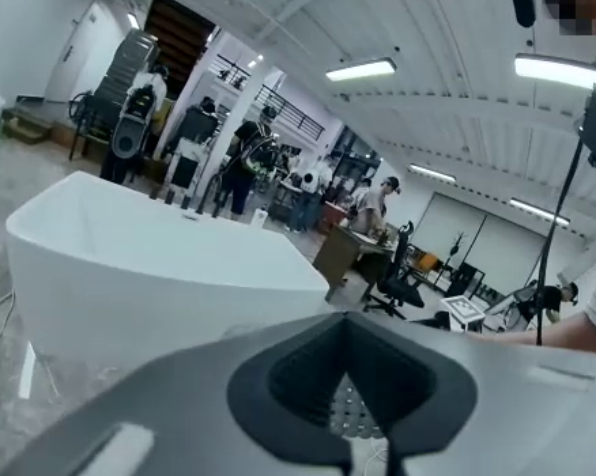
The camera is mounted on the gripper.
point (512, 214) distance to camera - 304.0 cm.
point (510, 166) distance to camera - 210.6 cm.
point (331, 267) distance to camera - 225.2 cm.
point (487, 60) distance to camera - 93.6 cm.
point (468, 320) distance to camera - 24.2 cm.
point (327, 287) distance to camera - 116.2 cm.
